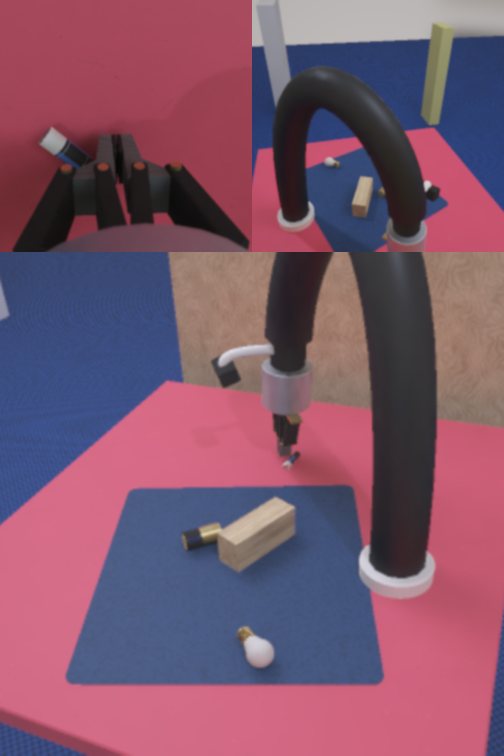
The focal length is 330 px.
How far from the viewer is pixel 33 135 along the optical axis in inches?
6.73

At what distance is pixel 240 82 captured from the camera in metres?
0.174

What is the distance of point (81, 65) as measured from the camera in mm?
159

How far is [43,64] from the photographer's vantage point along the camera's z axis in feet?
0.511

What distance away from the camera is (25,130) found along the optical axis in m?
0.169

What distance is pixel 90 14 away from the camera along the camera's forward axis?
0.149 metres

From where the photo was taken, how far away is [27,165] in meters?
0.178

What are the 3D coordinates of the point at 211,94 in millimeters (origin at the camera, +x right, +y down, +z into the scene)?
(44, -17, 175)

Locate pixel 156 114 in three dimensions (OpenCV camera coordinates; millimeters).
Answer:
(16, -6, 176)

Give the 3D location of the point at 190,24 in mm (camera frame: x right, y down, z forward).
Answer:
(31, -49, 158)

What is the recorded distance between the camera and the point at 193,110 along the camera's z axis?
177 mm

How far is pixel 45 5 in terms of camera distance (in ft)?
0.473
